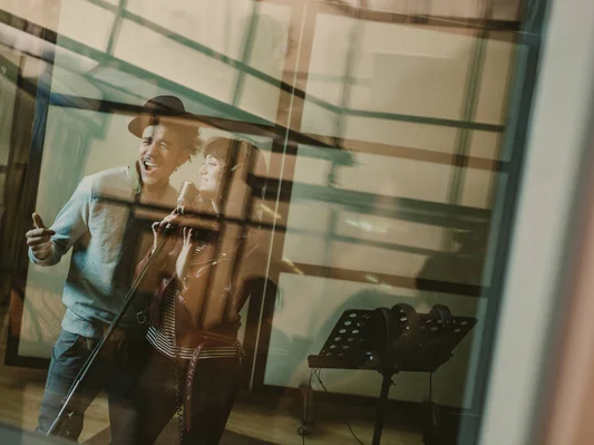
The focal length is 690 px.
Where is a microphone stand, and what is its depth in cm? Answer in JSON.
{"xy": [106, 336], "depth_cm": 222.5}
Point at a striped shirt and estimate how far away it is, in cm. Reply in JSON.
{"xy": [169, 338], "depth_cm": 217.7}
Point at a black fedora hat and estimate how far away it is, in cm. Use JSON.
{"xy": [156, 112], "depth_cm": 219.6}
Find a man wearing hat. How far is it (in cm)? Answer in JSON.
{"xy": [109, 267], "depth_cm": 221.5}
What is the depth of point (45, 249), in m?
2.247
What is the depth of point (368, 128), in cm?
218.6
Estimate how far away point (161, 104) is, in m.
2.193
